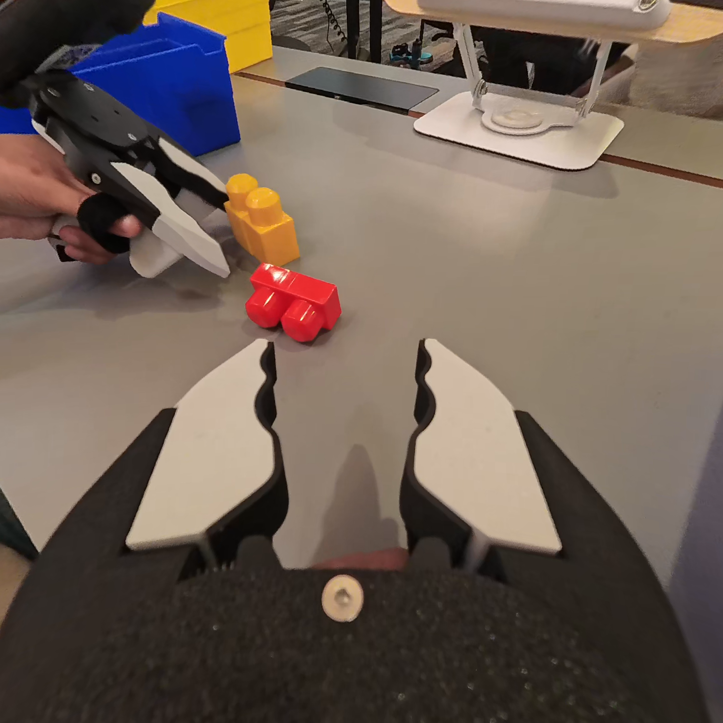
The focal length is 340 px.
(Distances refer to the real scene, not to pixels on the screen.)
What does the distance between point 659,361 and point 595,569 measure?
23.6 centimetres

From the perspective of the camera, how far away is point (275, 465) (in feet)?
0.24

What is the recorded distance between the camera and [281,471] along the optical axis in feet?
0.24

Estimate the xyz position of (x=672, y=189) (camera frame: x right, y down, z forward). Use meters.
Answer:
(0.310, -0.171, 0.355)

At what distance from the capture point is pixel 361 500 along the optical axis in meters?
0.18

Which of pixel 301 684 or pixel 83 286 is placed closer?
pixel 301 684

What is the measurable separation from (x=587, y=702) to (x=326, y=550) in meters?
0.14

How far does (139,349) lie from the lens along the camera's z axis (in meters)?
0.24

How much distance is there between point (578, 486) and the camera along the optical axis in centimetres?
7.2

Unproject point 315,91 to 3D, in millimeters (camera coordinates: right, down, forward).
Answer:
(-80, -453, 570)

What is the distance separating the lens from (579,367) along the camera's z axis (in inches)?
9.04

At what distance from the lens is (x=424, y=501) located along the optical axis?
69 millimetres

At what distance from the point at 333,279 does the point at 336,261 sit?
0.02 m

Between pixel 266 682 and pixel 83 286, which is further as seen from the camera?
pixel 83 286

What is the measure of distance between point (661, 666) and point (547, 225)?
0.35 metres

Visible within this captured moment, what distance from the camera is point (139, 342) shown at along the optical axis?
0.811 feet

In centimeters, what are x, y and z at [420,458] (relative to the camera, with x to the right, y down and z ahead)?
(1.3, 2.2, 7.7)

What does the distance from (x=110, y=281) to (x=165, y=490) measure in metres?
0.30

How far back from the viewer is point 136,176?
0.709 feet

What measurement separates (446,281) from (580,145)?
292mm
